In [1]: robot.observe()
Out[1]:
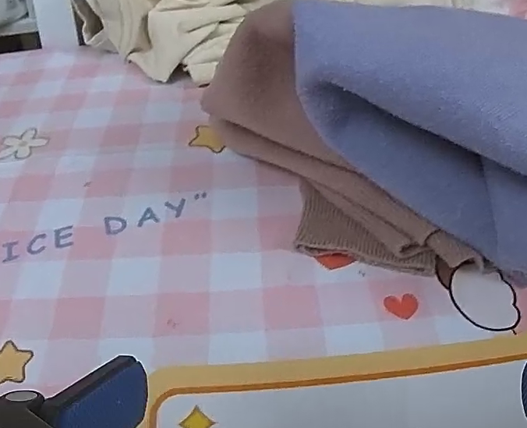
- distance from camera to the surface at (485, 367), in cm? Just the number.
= 23.7
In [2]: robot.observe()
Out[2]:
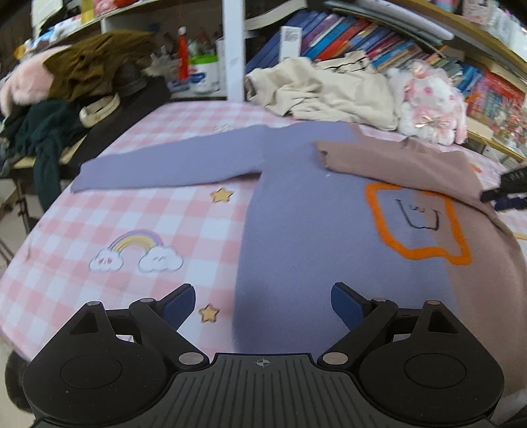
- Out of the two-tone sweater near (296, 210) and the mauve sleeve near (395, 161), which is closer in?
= two-tone sweater
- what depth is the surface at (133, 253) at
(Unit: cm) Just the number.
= 21.5
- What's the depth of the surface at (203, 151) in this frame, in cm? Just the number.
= 33.4
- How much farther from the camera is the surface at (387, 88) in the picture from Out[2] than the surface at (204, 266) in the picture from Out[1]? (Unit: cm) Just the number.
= 12.0
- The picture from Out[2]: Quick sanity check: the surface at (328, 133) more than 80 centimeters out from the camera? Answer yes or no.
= No
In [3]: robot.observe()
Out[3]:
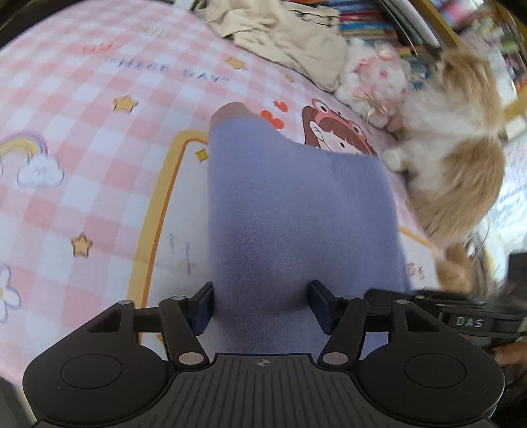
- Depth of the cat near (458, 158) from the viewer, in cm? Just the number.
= 32.3
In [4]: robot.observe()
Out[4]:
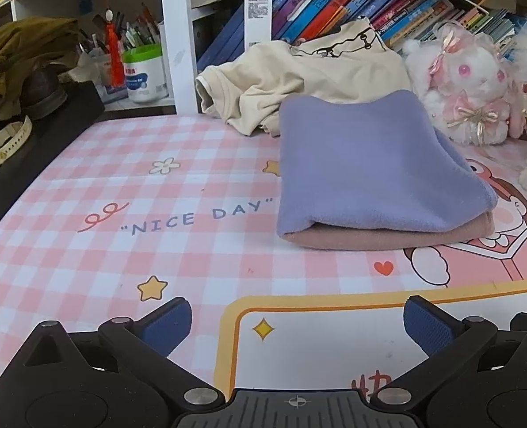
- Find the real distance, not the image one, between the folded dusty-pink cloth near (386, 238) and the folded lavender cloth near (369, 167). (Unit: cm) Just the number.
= 7.0
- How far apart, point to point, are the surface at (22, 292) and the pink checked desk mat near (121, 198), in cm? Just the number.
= 15.2
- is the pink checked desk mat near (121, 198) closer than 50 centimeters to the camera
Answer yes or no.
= Yes
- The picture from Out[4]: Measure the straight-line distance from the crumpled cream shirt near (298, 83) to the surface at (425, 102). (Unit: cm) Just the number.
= 18.0
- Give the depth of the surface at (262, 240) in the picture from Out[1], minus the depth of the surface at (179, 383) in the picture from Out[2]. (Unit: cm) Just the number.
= 25.5
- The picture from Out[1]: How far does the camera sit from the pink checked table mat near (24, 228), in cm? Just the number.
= 31.8
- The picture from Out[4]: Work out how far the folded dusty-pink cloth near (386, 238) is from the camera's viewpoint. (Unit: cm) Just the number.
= 26.0
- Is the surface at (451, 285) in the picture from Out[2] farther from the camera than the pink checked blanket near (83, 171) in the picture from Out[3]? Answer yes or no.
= Yes
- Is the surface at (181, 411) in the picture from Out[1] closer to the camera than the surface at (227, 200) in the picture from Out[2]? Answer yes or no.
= Yes
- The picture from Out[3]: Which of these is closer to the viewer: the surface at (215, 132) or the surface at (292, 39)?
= surface at (215, 132)
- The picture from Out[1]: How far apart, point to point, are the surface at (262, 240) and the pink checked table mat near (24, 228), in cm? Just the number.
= 13.9
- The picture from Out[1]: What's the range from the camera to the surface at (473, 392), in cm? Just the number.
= 22.8
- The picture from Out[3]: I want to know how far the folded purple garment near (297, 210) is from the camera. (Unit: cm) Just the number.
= 16.1
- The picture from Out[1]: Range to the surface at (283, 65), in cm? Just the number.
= 28.5
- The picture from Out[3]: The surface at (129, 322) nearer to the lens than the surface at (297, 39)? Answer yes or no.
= Yes
